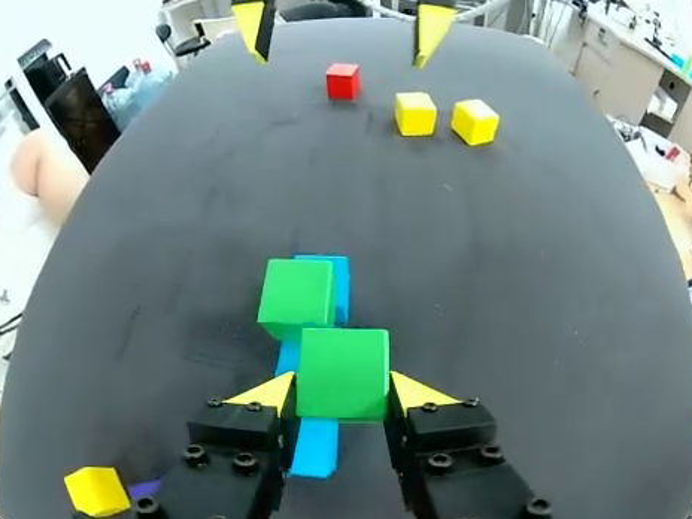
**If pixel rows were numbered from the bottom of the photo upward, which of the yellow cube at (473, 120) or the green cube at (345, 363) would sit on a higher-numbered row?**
the yellow cube

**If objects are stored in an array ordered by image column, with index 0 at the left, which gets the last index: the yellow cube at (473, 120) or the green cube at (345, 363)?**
the yellow cube

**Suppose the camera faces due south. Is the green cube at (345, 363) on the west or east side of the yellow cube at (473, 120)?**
east

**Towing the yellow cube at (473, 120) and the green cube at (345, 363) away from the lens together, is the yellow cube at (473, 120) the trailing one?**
no

